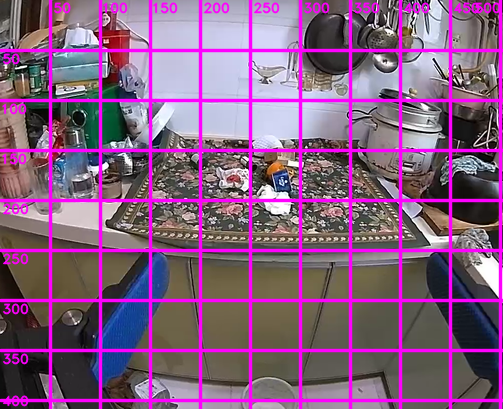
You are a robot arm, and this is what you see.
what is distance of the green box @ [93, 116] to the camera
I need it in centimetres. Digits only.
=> 79.7
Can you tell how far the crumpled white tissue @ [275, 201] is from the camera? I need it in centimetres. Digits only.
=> 80.4
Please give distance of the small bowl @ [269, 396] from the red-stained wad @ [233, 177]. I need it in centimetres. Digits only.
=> 82.5
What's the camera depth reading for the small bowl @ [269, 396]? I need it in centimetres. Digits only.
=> 101.5
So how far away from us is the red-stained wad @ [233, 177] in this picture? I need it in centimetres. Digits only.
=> 85.1
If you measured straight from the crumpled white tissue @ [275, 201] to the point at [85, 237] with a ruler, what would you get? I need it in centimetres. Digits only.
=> 49.5
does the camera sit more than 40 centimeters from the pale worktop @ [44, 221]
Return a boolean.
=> true
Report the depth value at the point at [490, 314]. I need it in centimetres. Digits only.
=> 6.6
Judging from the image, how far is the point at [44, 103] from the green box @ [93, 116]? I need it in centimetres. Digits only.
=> 17.4
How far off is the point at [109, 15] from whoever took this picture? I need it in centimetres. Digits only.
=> 85.3
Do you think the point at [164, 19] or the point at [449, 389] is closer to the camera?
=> point at [449, 389]
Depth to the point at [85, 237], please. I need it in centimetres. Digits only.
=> 68.0
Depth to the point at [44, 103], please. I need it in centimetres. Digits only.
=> 74.7
